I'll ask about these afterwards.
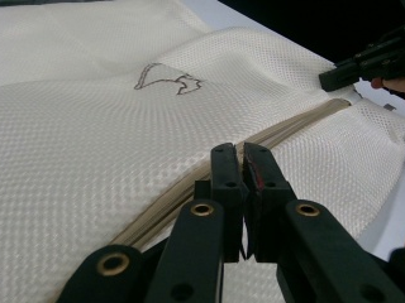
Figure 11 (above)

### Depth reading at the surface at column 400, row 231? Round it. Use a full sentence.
The distance from the camera to the surface at column 400, row 231 is 26 cm.

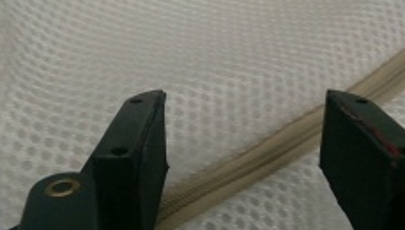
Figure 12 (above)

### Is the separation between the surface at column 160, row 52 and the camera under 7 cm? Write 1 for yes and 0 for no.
0

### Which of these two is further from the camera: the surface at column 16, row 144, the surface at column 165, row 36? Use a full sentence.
Between the surface at column 16, row 144 and the surface at column 165, row 36, the object deeper in the scene is the surface at column 165, row 36.

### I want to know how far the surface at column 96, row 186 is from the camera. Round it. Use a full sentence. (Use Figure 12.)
Along the camera's viewing axis, the surface at column 96, row 186 is 7 cm out.

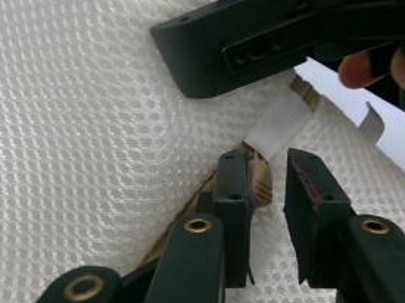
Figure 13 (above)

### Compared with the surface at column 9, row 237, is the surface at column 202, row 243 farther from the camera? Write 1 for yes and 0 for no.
0

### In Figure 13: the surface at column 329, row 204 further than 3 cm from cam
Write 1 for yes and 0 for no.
1

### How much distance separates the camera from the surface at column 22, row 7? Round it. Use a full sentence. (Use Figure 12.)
Along the camera's viewing axis, the surface at column 22, row 7 is 16 cm out.

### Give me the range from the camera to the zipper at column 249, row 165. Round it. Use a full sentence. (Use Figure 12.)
The distance from the camera to the zipper at column 249, row 165 is 13 cm.

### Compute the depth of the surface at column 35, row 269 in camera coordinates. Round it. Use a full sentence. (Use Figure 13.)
By my estimate, the surface at column 35, row 269 is 12 cm from the camera.

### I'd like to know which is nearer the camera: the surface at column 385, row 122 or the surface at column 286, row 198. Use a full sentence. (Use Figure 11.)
Between the surface at column 286, row 198 and the surface at column 385, row 122, the nearer to the camera turns out to be the surface at column 286, row 198.

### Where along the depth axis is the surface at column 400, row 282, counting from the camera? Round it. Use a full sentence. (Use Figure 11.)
The range from the camera to the surface at column 400, row 282 is 5 cm.

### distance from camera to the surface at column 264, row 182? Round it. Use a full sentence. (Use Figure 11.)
The camera is separated from the surface at column 264, row 182 by 8 cm.

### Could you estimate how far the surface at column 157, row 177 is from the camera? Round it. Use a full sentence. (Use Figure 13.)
The surface at column 157, row 177 lies at roughly 13 cm from the camera.

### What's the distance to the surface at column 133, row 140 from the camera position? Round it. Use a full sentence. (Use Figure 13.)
Seen from the camera, the surface at column 133, row 140 lies at a depth of 12 cm.

